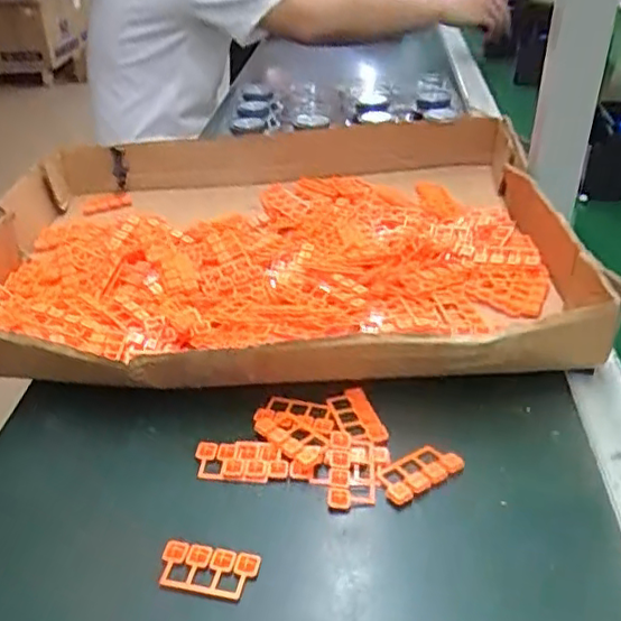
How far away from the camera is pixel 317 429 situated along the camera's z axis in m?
0.44

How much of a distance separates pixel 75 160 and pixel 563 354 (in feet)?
1.87

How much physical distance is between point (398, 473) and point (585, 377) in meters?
0.17

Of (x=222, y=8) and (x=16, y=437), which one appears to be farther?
(x=222, y=8)

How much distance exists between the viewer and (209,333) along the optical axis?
1.686ft

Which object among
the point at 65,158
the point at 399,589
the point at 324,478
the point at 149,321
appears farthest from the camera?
the point at 65,158

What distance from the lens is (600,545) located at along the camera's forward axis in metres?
0.37

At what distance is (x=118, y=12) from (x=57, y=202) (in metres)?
0.68

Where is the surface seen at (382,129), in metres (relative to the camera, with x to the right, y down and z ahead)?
(0.082, -0.207, 0.796)

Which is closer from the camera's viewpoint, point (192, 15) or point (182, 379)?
point (182, 379)

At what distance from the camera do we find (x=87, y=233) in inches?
26.03

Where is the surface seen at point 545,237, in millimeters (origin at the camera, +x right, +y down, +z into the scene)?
(194, -60, 578)

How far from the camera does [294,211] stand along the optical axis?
0.70m

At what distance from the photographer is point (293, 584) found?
34.9 cm

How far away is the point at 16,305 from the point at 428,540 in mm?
368

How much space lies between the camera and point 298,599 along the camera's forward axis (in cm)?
34.2

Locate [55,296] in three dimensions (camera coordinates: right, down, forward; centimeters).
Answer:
(-21.1, -1.2, 54.5)

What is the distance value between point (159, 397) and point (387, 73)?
1009 millimetres

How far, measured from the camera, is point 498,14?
1205 millimetres

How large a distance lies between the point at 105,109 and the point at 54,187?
661 millimetres

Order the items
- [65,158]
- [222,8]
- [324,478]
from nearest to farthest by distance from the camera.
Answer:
[324,478] → [65,158] → [222,8]

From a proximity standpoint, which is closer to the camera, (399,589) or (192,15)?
(399,589)

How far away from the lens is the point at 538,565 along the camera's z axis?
0.36 meters
